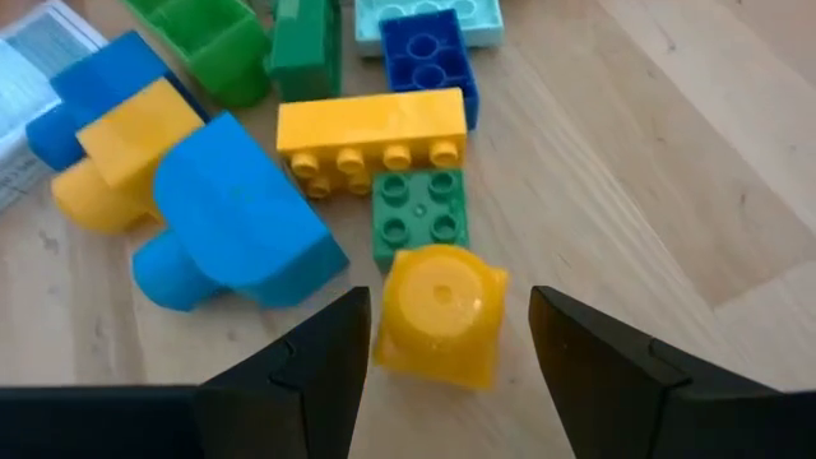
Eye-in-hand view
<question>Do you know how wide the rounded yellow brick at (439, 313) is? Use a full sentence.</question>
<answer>The span of the rounded yellow brick at (439, 313) from edge to edge is 0.030 metres.</answer>
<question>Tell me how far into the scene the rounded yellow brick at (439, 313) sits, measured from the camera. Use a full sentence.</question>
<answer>The camera's distance to the rounded yellow brick at (439, 313) comes out to 0.093 metres.</answer>
